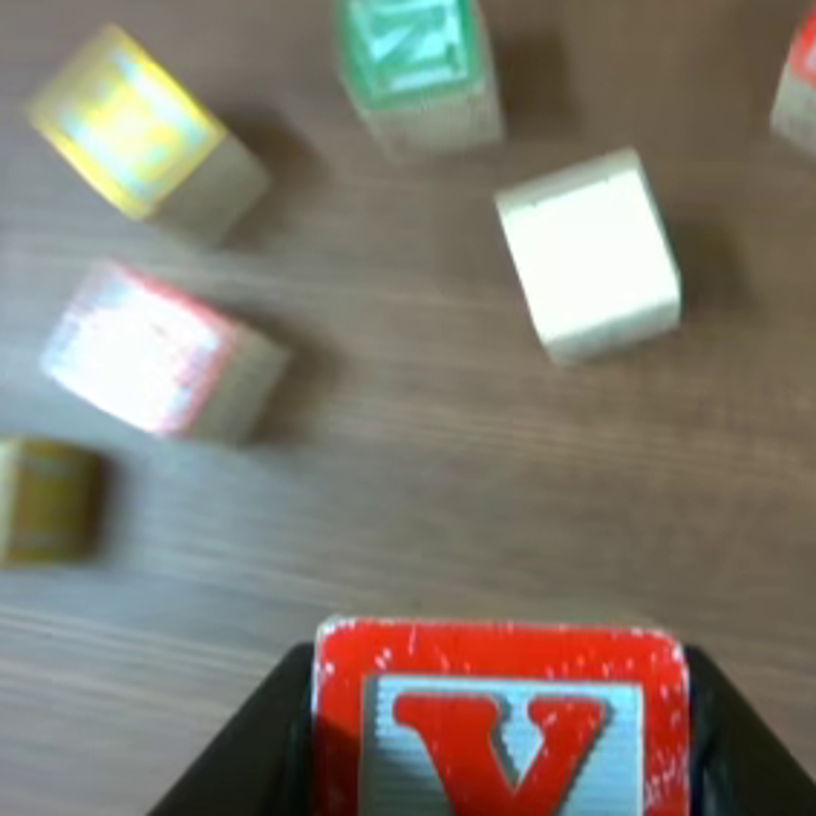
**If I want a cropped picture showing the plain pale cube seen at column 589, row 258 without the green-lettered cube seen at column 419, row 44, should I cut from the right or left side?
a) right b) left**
b)

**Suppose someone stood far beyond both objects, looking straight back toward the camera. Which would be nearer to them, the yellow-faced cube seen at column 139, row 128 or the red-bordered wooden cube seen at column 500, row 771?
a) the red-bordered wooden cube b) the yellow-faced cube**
b)

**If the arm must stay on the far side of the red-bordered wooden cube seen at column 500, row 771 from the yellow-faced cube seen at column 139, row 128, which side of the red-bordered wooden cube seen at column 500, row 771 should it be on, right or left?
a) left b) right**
b)

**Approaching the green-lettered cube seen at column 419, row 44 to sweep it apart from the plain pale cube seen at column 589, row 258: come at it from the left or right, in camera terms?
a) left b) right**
b)

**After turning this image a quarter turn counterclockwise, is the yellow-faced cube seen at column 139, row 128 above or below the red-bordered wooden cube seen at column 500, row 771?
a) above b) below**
b)

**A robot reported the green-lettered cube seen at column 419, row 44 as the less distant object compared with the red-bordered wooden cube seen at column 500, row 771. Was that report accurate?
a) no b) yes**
a)

